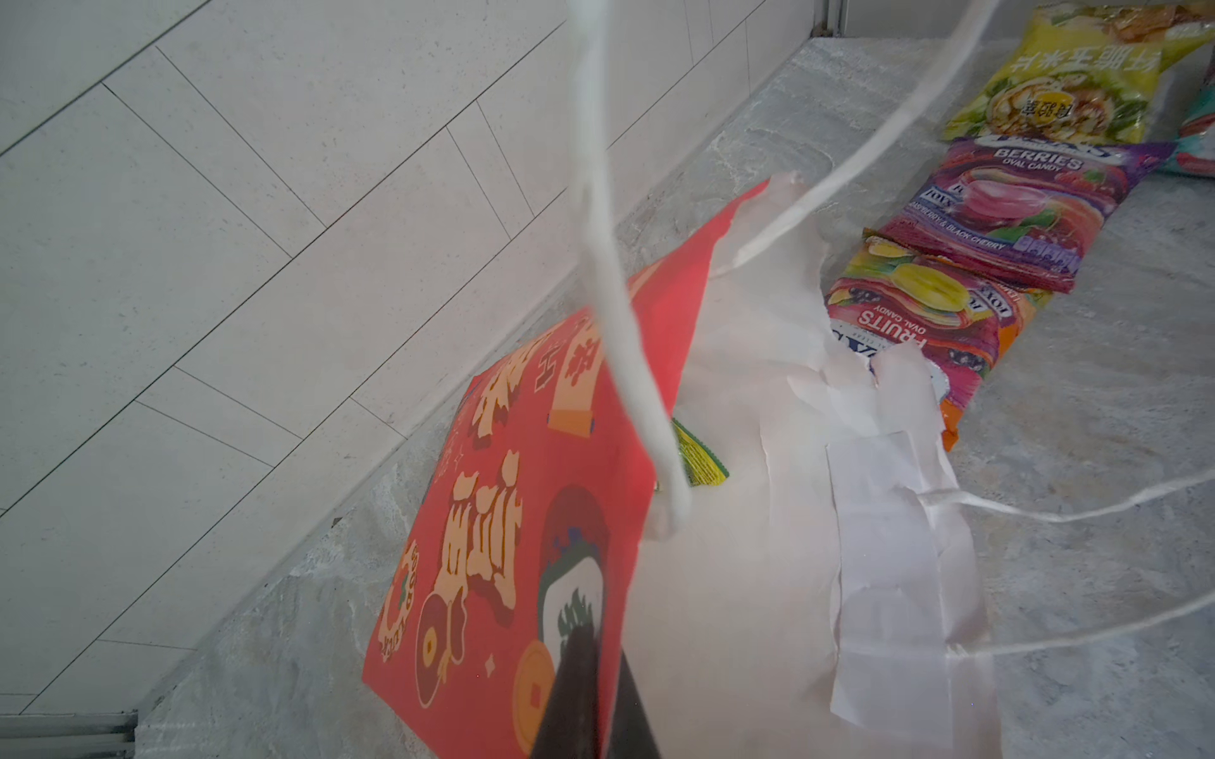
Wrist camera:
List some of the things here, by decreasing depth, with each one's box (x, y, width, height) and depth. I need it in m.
red candy bag: [880, 137, 294, 156], 0.328 m
red candy bag: [827, 235, 224, 215], 0.327 m
red paper gift bag: [363, 183, 403, 576], 0.115 m

